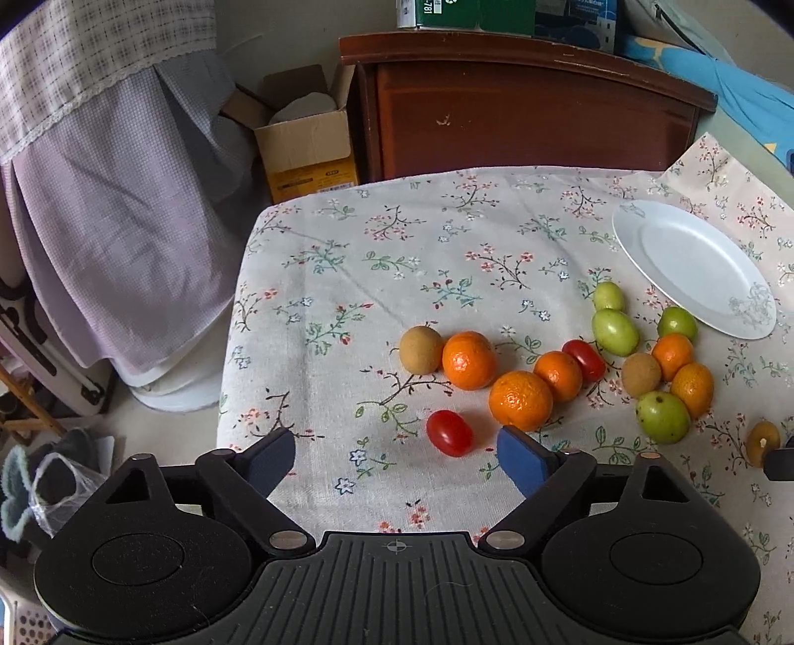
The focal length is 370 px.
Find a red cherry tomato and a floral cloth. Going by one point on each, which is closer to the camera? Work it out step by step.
Red cherry tomato: at (450, 433), depth ≈ 17.5 cm
Floral cloth: at (505, 254), depth ≈ 28.9 cm
Compare the depths: 17.5 < 28.9
Closer to the camera: red cherry tomato
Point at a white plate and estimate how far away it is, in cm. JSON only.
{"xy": [679, 251], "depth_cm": 28.7}
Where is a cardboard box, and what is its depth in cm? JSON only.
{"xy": [307, 155], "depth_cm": 44.2}
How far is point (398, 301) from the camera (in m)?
0.26
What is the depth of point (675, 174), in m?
0.37
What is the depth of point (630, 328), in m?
0.20
